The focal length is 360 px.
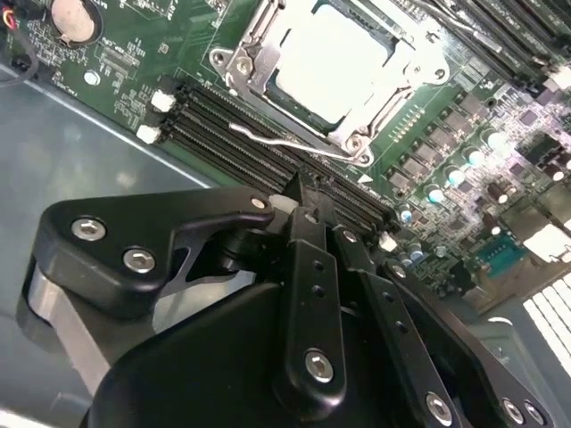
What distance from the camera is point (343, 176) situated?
0.206 metres

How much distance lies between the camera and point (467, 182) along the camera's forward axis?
0.659 ft

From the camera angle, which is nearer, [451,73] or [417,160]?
[451,73]

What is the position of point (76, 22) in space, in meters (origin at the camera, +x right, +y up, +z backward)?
(-0.098, 0.090, -0.166)

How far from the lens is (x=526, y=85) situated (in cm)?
16.1

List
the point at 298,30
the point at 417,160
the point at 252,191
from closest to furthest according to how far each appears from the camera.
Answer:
the point at 252,191 < the point at 298,30 < the point at 417,160

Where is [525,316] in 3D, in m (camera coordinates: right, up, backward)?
(0.134, -0.058, -0.195)

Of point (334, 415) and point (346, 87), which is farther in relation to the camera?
point (346, 87)

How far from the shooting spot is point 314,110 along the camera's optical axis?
0.178 metres

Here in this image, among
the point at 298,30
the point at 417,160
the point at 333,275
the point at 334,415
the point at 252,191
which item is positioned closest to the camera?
the point at 334,415

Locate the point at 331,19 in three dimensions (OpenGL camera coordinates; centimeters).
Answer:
(2.1, 8.6, -15.6)

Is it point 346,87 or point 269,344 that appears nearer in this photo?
point 269,344

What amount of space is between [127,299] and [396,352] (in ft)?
0.180

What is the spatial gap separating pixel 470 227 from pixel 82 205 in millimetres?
214

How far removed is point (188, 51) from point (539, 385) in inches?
9.23

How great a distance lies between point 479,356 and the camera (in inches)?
3.55

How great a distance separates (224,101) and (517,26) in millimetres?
141

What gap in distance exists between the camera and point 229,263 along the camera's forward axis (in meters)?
0.107

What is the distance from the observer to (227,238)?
0.347 feet

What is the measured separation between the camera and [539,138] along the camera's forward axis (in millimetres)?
185

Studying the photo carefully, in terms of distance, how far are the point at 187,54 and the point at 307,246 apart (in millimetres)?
129

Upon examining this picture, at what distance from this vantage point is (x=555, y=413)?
15.7 cm
